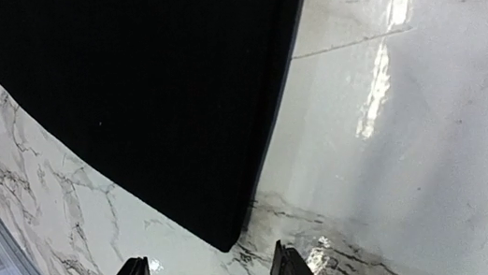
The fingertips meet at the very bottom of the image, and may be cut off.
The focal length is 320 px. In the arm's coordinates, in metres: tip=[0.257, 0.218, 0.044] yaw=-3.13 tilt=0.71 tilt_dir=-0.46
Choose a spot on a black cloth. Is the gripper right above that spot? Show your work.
Black cloth: pixel (136, 10)
Spot straight below the gripper: (254, 228)
Offset right in the picture ~ -0.055 m
Offset up in the picture ~ 0.087 m
Picture right, in the arm's axes = (cos(yaw), sin(yaw)) = (cos(-3.13), sin(-3.13)) = (-1.000, -0.012)
Picture up, in the arm's axes = (-sin(yaw), cos(yaw)) = (0.012, -1.000)
Move = offset right * picture right + offset up * picture up = -0.055 * (-1.000, -0.012) + 0.087 * (0.012, -1.000) = (0.056, -0.086) m
New position = tip + move = (0.257, 0.218) + (0.056, -0.086) = (0.313, 0.132) m
Length of the move = sqrt(0.056**2 + (-0.086)**2) = 0.103 m
Lined up (within 0.02 m)? 0.103 >= 0.02, so no
